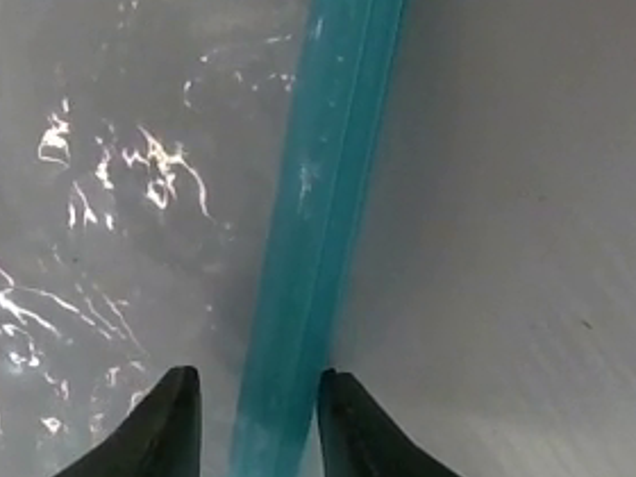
point [346, 76] depth (from camera): 5.5 inches
estimated depth of point [516, 260]: 5.6 inches
viewer distance to point [369, 439]: 4.3 inches
farther item, point [71, 375] vs point [226, 51]: point [71, 375]
camera-to-point [412, 253] distance: 5.7 inches
viewer distance to point [491, 10]: 5.2 inches
